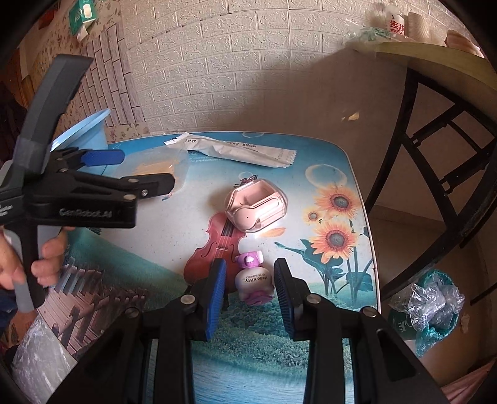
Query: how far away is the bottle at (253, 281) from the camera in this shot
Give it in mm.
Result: 106
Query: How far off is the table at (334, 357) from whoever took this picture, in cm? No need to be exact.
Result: 4
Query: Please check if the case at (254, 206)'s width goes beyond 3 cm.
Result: yes
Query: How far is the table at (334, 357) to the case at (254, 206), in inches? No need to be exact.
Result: 4
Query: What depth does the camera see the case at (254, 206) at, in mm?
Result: 137
